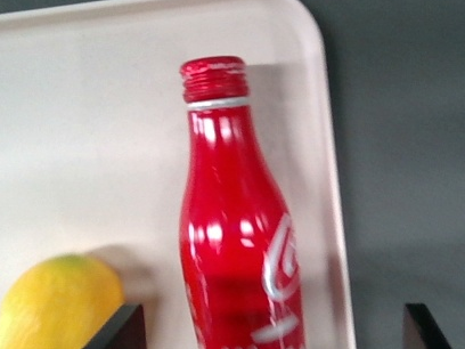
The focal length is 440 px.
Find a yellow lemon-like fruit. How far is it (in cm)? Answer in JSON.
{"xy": [47, 316], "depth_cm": 18.5}
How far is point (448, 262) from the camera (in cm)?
22.7
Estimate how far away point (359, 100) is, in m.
0.218
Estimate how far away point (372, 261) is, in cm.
22.7
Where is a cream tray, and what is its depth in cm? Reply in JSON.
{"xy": [41, 115], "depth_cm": 22.2}
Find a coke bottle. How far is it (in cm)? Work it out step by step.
Position in the image: (241, 274)
Edge pixels: (180, 257), (295, 241)
Size in the image = √((295 − 180)² + (257 − 241)²) = 116 px
Real size ≈ 4.6 cm
Distance from the camera = focal length × real size ÷ size in the image = 440 × 4.6 ÷ 116 = 17.4 cm
